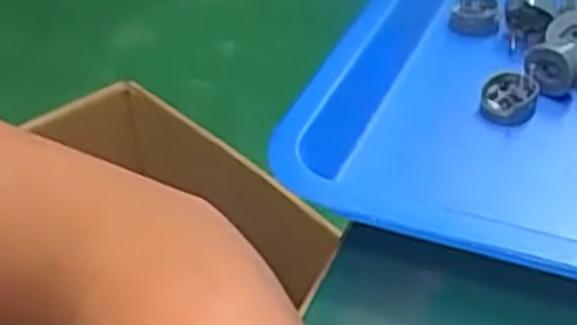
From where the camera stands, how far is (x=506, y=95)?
0.44m

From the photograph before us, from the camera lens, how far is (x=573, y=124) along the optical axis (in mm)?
436

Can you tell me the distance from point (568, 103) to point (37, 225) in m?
0.27

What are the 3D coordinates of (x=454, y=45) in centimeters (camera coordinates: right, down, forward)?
(9.1, -6.4, 49.6)

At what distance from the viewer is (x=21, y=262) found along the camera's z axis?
29.2 centimetres

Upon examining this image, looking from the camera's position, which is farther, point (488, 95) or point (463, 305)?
point (488, 95)

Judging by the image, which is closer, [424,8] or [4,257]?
[4,257]

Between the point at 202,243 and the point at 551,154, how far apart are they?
0.19m

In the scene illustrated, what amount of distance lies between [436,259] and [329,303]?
0.05 m

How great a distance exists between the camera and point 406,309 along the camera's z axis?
360mm

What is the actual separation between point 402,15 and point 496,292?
0.21 m

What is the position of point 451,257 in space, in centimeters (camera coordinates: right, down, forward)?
(6.8, 3.9, 37.9)

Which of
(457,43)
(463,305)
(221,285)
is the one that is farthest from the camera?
(457,43)

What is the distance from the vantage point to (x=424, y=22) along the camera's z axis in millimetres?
523

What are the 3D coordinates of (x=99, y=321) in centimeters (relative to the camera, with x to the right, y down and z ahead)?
(-5.8, 4.9, 28.8)

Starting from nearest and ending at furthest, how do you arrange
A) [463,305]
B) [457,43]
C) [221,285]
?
[221,285] → [463,305] → [457,43]

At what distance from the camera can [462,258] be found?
1.242 feet

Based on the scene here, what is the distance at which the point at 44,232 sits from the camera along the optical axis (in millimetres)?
295

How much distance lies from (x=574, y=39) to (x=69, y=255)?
29.0cm

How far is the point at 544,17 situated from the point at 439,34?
2.36 inches

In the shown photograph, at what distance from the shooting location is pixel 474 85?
0.45m

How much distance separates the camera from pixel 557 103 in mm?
447
